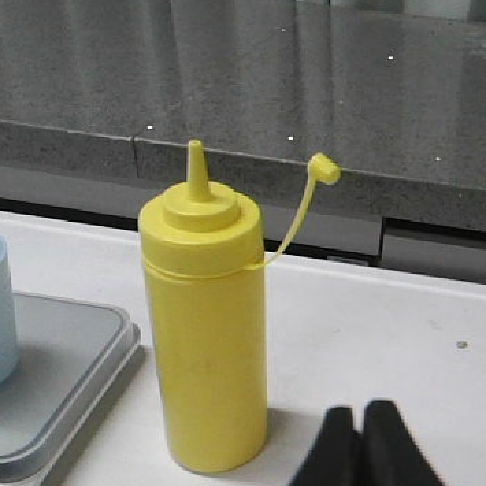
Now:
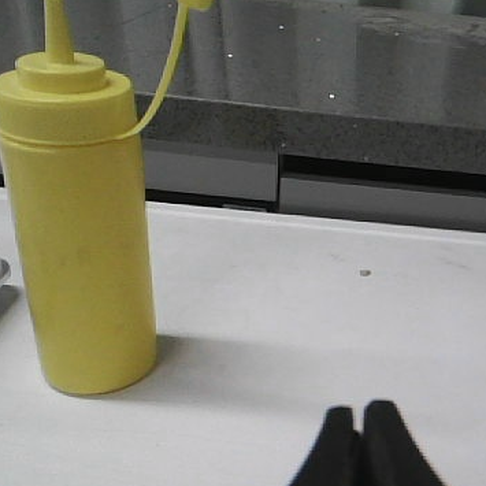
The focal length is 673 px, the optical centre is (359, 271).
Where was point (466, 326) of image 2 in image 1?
out of view
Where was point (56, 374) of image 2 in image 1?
[180, 453]
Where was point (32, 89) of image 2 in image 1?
[174, 227]
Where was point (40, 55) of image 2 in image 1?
[180, 190]
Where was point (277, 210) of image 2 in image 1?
[378, 264]
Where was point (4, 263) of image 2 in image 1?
[136, 329]
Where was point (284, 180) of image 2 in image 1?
[386, 237]
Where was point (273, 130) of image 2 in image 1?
[379, 196]
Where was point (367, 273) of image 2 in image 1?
[464, 345]
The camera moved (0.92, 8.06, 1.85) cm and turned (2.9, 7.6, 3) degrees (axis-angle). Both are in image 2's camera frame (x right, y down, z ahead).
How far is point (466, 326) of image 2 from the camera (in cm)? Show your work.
Same point in image 1: out of view, so can't triangulate
Estimated depth ~ 46.1 cm
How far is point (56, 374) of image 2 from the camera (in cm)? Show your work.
Same point in image 1: (180, 453)
Lens distortion: small
With the camera's turn undone = (180, 453) rotated by (-2.9, -7.6, -3) degrees = (88, 512)
Parallax in y = 512 - 374 = 138 px
Pixels from centre = 512 - 271 = 241 px
Depth = (focal length * move down - pixels from centre * move ahead) / parallax = (673 * 8.06 - 241 * 1.85) / 138 = (5424.38 - 445.85) / 138 = 4978.53 / 138 = 36.1 cm
